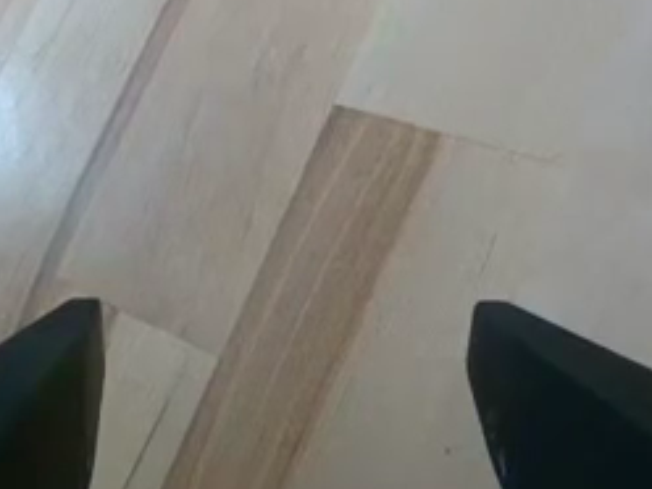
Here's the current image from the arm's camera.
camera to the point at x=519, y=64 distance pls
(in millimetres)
155 mm
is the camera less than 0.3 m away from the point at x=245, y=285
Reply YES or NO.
YES
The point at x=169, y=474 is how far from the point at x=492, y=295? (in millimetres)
65 mm
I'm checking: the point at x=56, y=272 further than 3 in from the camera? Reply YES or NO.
YES
